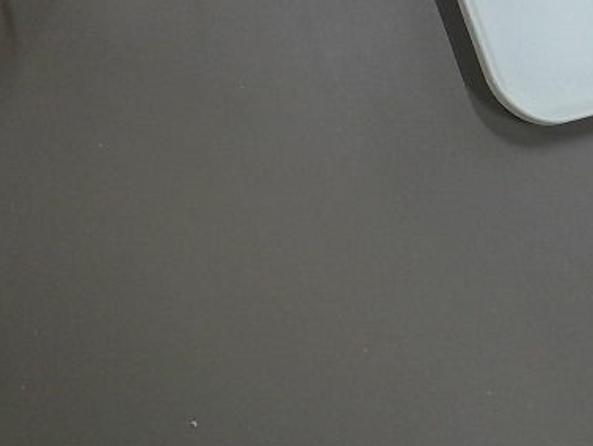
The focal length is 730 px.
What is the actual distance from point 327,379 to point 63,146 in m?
0.160

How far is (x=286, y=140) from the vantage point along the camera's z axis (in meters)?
0.356

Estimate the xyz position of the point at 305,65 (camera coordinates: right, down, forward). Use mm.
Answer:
(4, -80, 366)

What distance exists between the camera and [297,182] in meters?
0.353

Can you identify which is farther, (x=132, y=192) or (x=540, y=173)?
(x=540, y=173)

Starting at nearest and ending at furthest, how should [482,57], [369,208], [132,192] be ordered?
[132,192]
[369,208]
[482,57]

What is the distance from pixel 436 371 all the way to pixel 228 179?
0.135m

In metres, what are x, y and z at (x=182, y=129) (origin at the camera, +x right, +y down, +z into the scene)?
(-0.054, -0.044, 0.344)

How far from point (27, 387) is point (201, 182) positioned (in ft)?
0.377

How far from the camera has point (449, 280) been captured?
0.362m

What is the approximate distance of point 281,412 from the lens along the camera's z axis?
0.329 meters

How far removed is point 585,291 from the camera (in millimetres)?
380

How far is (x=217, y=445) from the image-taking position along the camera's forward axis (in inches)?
12.58

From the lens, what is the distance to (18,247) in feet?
1.035

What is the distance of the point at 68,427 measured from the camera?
0.306 metres

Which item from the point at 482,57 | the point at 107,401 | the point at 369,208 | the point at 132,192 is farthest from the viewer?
the point at 482,57

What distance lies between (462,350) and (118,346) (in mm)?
162

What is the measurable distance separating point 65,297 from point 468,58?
0.239 meters

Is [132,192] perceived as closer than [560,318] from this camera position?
Yes

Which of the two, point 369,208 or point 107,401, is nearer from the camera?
point 107,401

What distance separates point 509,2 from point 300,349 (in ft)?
0.739

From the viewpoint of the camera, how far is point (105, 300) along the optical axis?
0.320 metres

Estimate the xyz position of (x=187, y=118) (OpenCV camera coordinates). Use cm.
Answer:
(-5.2, -5.0, 34.6)
